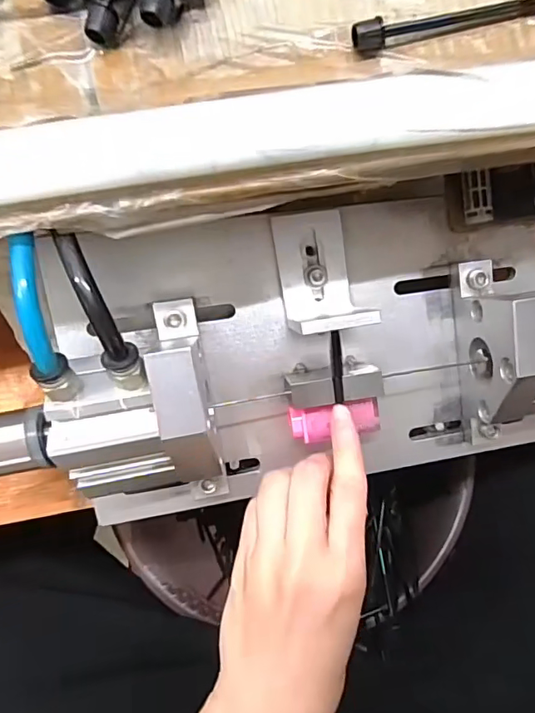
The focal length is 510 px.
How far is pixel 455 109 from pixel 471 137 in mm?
13

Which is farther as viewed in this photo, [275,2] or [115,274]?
[115,274]

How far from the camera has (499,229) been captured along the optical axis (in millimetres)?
289

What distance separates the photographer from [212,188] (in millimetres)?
203

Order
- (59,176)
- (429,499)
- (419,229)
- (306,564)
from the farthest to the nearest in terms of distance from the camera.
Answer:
(429,499) > (419,229) > (306,564) > (59,176)

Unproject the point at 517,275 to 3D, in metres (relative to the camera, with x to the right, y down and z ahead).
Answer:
(0.152, -0.048, 0.292)

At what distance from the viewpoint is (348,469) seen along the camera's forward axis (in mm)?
244

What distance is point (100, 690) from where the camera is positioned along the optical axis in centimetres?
43.2

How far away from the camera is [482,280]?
0.898ft

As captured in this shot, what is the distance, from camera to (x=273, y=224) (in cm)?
27.5

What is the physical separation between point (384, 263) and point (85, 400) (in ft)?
0.561

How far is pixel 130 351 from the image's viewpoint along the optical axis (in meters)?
0.219

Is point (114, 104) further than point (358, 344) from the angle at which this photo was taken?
No

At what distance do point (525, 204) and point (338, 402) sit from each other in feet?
0.487

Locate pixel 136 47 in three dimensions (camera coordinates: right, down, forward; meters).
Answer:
(-0.049, -0.121, 0.214)

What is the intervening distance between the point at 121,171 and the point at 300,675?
0.212 meters

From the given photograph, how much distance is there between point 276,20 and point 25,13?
9.7 cm

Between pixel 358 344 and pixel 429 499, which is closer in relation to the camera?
pixel 358 344

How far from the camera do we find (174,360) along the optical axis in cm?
21.8

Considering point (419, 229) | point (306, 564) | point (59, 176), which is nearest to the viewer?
point (59, 176)

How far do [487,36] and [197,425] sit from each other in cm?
20.5

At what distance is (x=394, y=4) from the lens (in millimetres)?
213

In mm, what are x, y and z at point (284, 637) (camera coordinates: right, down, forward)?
(8, 120, 212)
